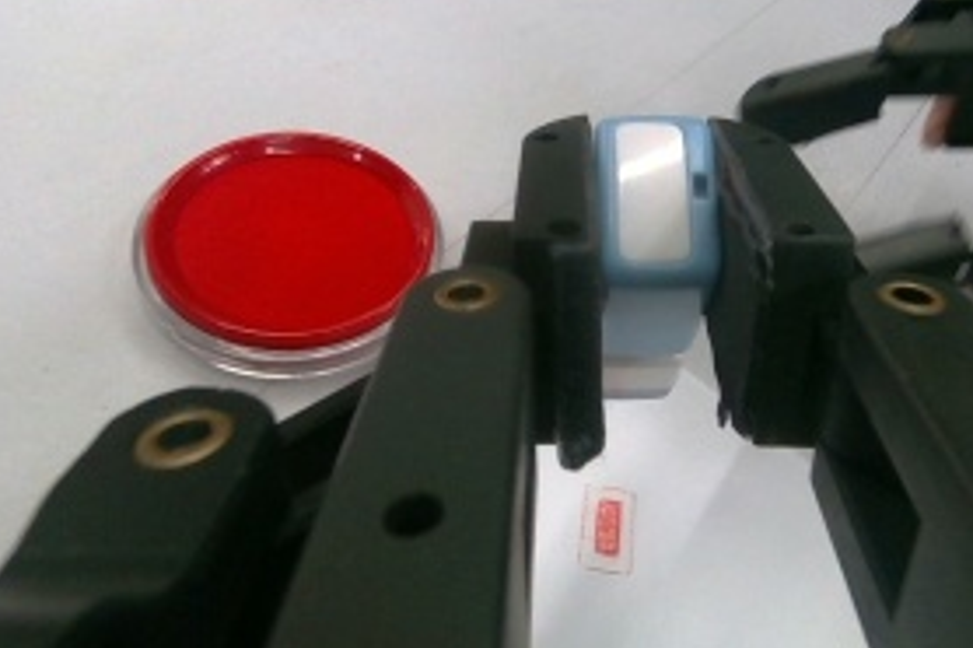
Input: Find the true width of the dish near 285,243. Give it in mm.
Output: About 74 mm
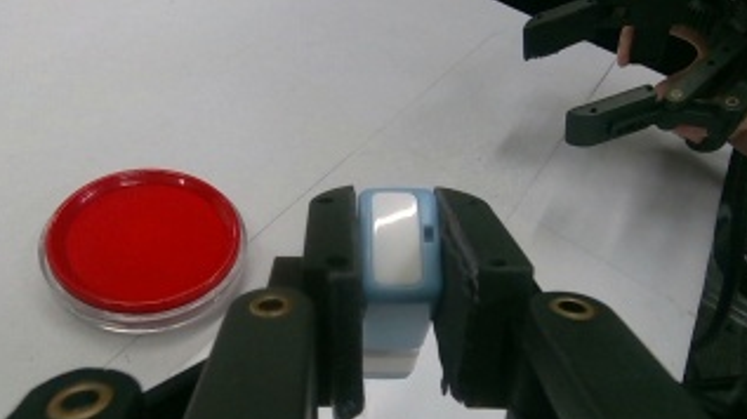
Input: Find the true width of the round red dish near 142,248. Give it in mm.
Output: About 74 mm
